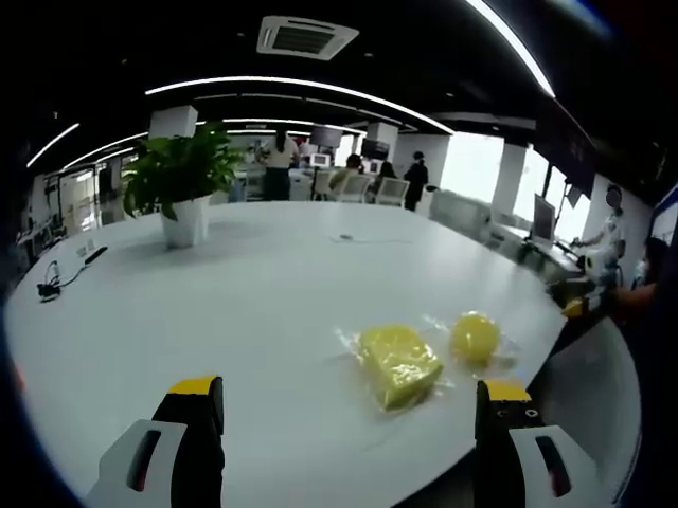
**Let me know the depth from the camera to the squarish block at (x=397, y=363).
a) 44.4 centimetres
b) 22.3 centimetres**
b)

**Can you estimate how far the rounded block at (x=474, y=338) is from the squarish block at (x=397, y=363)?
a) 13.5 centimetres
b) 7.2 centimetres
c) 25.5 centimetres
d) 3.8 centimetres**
a)

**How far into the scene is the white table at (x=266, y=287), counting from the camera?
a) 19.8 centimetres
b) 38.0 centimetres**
b)

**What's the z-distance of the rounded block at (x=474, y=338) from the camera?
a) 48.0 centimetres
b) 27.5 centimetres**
b)

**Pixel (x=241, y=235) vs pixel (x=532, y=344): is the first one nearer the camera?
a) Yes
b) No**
b)

